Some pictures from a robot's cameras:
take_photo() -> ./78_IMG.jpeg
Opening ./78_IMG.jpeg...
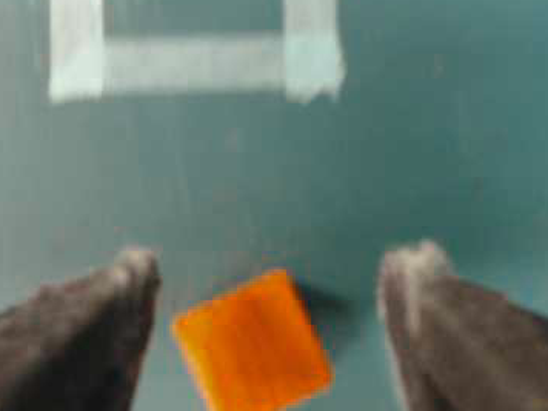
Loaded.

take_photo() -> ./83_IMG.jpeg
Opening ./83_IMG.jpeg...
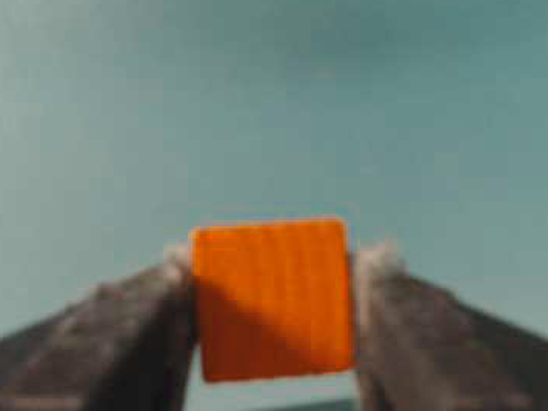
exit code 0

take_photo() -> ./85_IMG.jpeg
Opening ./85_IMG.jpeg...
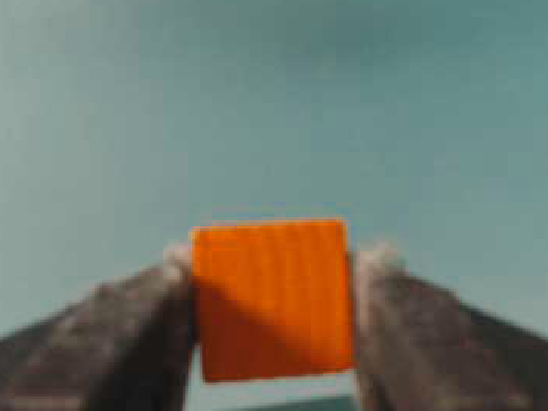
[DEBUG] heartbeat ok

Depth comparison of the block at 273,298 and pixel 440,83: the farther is pixel 440,83.
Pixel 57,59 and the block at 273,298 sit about 21 centimetres from each other.
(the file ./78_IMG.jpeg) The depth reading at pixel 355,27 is 23 centimetres.
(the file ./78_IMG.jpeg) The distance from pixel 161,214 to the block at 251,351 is 4 centimetres.
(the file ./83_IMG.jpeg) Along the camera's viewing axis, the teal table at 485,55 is 33 centimetres out.
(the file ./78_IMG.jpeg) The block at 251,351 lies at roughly 19 centimetres from the camera.
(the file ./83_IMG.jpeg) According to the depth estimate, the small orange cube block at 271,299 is 15 centimetres from the camera.
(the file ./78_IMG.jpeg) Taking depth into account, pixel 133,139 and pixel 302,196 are 4 centimetres apart.
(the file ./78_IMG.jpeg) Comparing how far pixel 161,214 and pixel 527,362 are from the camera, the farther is pixel 161,214.
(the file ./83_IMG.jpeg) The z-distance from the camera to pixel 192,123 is 33 centimetres.
